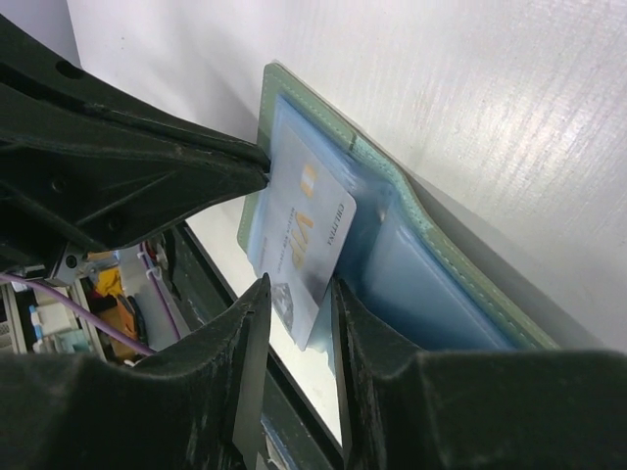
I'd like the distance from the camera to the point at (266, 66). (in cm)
15.9
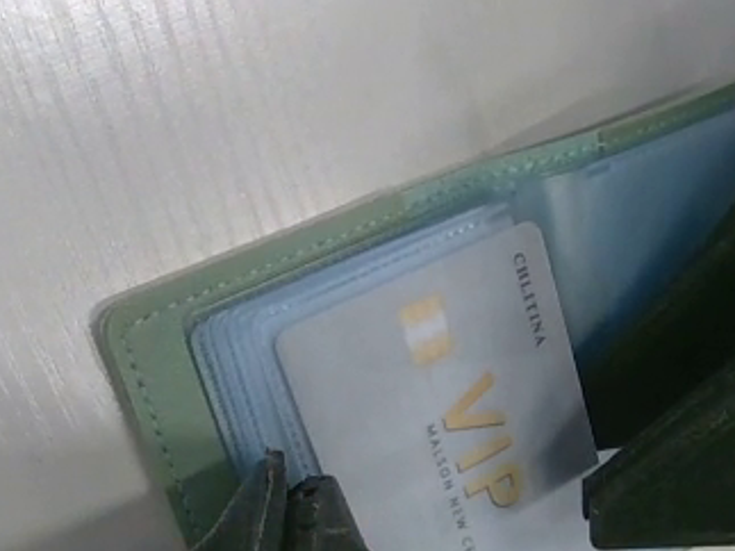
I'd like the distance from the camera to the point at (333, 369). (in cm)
14.9
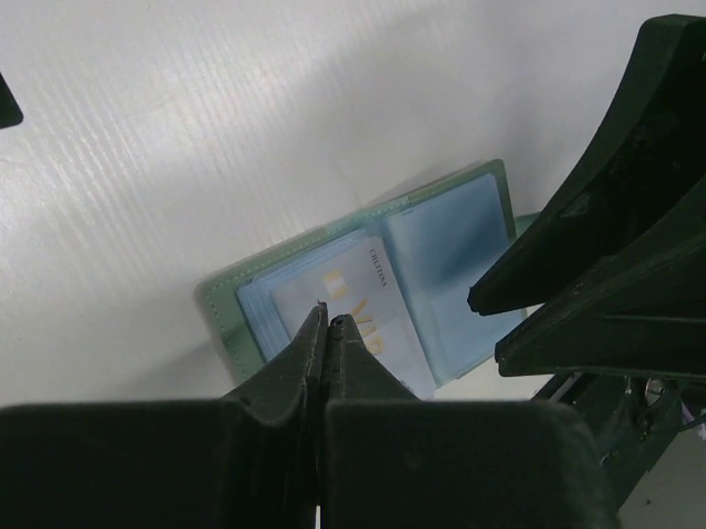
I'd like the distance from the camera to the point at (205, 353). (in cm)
16.8
